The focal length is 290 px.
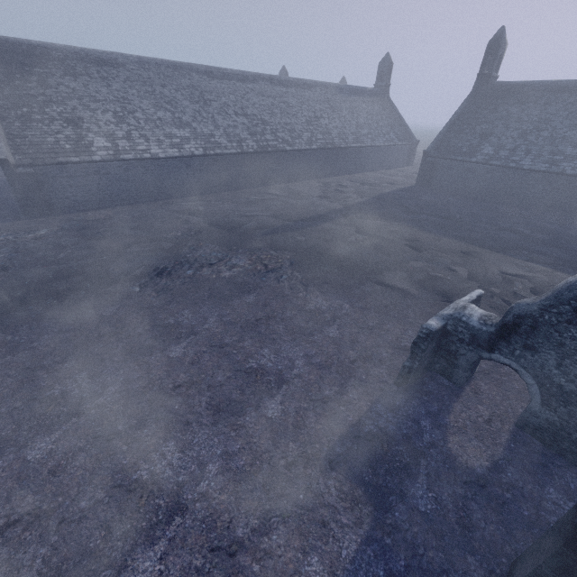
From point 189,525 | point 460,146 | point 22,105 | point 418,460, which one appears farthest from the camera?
point 460,146

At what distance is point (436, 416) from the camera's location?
22.2 ft

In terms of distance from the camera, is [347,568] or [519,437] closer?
[347,568]

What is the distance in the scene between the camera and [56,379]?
7.21 m

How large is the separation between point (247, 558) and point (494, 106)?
36.1m

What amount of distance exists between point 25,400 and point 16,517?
2704 mm

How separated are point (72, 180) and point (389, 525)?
22.4 m

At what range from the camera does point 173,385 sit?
720 cm

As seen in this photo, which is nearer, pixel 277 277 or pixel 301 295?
pixel 301 295

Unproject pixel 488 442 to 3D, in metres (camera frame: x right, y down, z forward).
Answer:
(4.33, 3.33, 6.26)

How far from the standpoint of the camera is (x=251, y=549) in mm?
4570

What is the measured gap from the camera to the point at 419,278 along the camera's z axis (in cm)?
1254

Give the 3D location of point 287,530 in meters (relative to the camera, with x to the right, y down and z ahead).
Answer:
(-0.02, 4.02, 4.79)

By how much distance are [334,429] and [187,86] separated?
27892mm

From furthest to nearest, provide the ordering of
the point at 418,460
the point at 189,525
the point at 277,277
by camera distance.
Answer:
1. the point at 277,277
2. the point at 418,460
3. the point at 189,525

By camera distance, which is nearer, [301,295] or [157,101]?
[301,295]

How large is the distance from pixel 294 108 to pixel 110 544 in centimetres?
3407

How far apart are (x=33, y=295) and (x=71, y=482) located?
786 centimetres

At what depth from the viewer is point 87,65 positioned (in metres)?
19.9

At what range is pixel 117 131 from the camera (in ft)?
63.2

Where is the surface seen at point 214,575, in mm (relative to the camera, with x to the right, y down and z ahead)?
(-1108, 4277, 4297)

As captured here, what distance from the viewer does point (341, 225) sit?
18.0m

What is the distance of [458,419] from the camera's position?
6.70 meters
